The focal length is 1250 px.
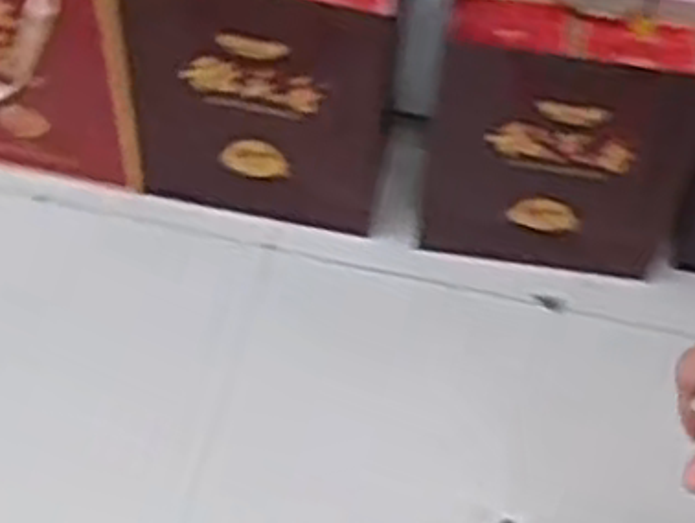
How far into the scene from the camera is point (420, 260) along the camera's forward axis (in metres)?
1.41

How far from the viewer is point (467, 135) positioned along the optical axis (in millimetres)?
1277

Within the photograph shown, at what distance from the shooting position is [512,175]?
1.31 m

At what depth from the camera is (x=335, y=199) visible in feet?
4.57

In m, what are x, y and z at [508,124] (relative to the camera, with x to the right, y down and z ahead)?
(0.159, -0.134, 1.241)

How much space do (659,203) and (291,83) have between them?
1.310ft

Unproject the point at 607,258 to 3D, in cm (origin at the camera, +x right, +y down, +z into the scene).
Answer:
(28.9, -0.3, 139.1)

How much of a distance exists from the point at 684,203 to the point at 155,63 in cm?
56.5

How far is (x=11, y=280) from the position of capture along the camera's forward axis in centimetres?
150.2

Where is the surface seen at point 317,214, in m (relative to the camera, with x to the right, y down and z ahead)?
(-0.034, -0.052, 1.413)

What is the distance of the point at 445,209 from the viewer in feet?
4.54

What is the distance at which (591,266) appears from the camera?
1.41m

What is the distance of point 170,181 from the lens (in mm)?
1424

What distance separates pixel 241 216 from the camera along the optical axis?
142.7 centimetres
